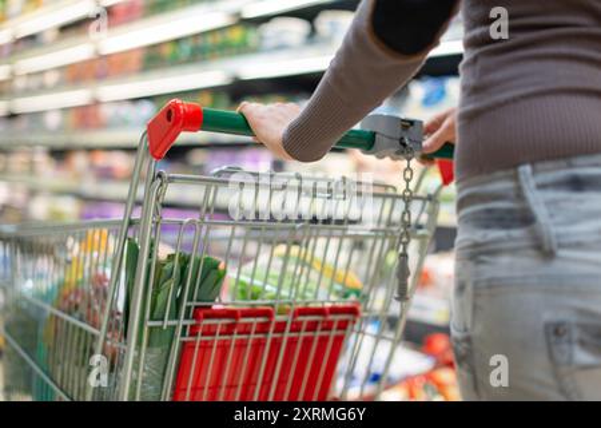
Find the distance between the metal chain on cart seen at (405, 226) and the camera. [m]

Measured from the camera, the metal chain on cart seen at (405, 226) is 1.72 m away.

Find the distance between the green cart handle bar seen at (233, 126) and the camera. [m]

Measured from the camera, the green cart handle bar seen at (233, 126) is 1.67 m away.

Find the distance between the spot at (178, 332) and the camera. [m]

Measured from the camera, the spot at (178, 332) is 1.85 m away.

Find the distance between the red cart handle grip seen at (172, 126) and the camera. [m]

Measured from the camera, the red cart handle grip seen at (172, 126) is 1.65 m away.

Find the distance between the spot at (258, 289) and the camera. [m]

Measured from the camera, the spot at (258, 289) is 2.03 m away.

